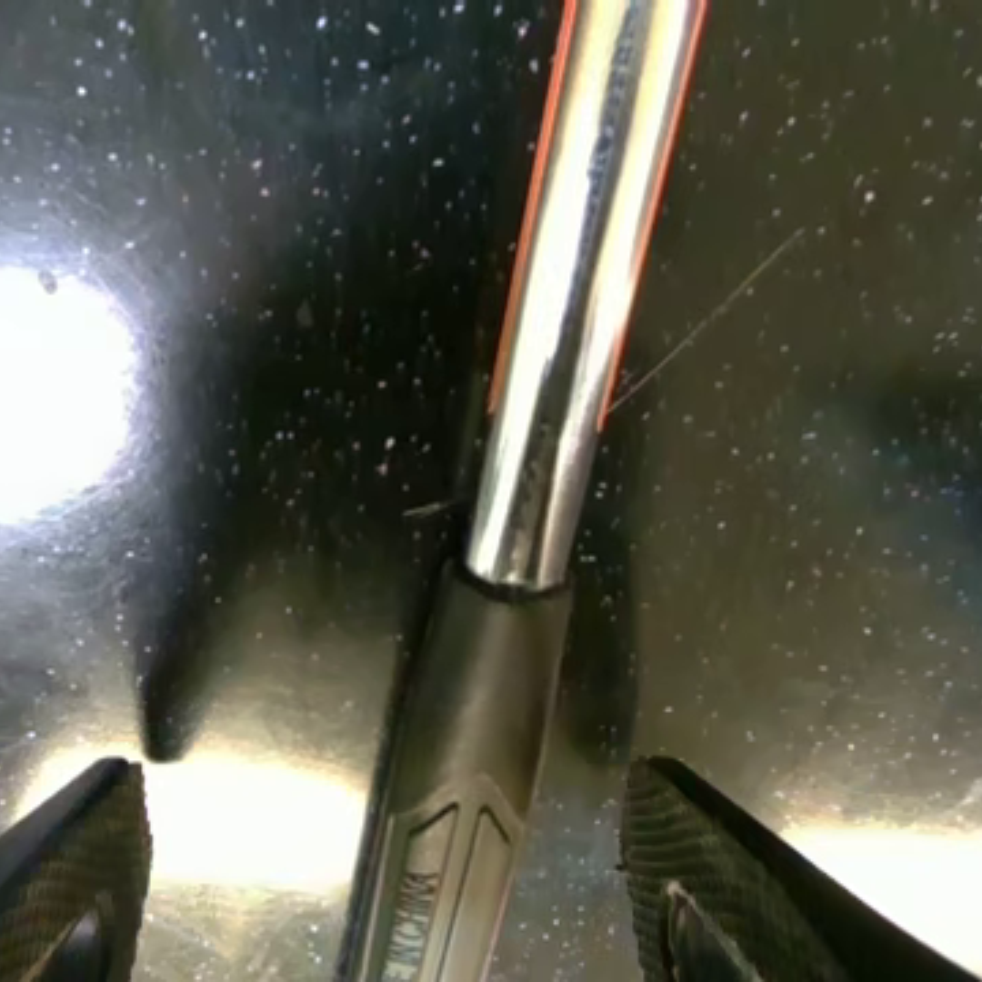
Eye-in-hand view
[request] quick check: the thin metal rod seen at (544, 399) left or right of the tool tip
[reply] Right.
